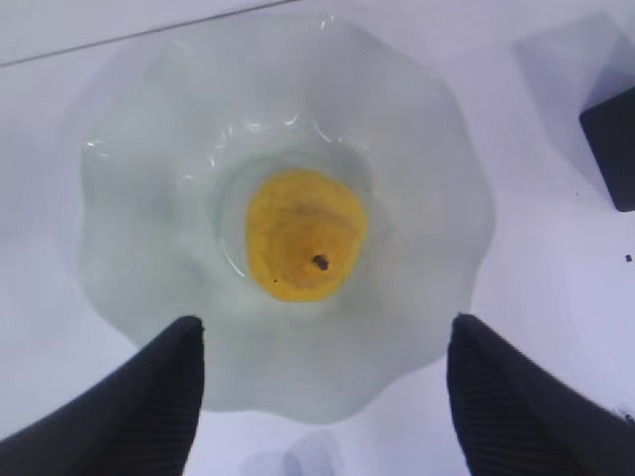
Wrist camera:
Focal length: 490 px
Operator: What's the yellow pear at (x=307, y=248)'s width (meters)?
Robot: 0.07 m
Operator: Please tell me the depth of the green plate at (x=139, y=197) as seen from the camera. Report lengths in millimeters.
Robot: 284 mm
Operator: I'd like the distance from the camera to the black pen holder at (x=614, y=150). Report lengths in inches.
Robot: 12 in
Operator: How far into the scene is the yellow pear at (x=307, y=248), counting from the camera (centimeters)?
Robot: 29 cm
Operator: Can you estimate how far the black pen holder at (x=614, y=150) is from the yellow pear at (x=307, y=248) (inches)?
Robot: 8 in
